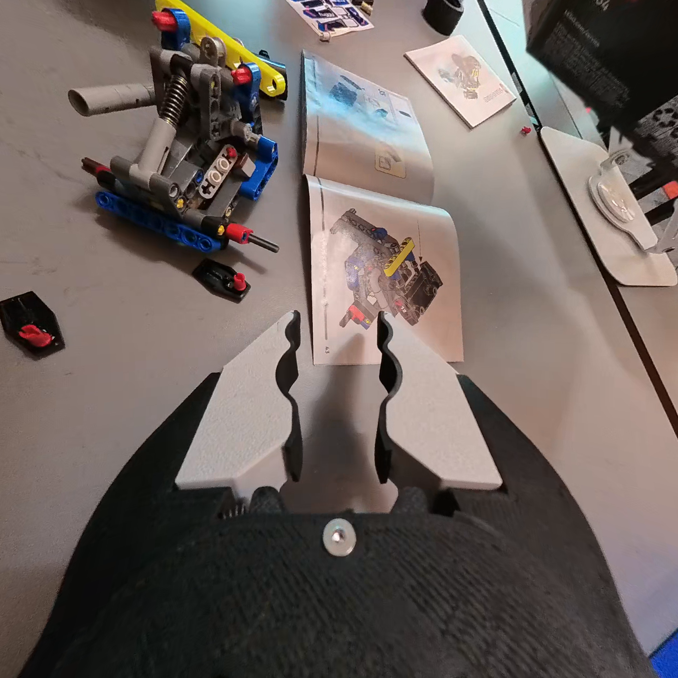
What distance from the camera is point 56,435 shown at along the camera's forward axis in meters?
0.11

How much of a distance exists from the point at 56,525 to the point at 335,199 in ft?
0.64

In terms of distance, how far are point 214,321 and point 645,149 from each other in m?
0.22

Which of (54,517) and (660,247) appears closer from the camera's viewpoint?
(54,517)

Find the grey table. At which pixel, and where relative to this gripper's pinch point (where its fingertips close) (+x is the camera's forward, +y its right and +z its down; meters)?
(128, 367), offset (-0.030, -0.091, 0.027)

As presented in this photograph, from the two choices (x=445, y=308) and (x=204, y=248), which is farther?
(x=445, y=308)

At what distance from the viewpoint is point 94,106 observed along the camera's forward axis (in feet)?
0.34

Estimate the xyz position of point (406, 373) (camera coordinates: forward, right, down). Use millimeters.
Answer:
(92, 22, 11)

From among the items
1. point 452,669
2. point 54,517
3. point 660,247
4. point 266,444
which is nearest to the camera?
point 452,669

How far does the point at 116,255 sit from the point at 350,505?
0.16m

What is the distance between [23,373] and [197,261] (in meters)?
0.08

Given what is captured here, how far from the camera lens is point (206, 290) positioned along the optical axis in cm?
14.6

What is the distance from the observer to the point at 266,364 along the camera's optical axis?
0.10 m

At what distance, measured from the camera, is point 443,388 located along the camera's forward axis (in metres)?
0.09

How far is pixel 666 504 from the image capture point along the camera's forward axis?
222 mm

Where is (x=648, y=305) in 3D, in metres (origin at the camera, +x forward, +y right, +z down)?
(0.319, 0.347, -0.037)

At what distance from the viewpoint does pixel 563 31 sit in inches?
4.80

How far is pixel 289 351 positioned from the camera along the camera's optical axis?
0.10 meters
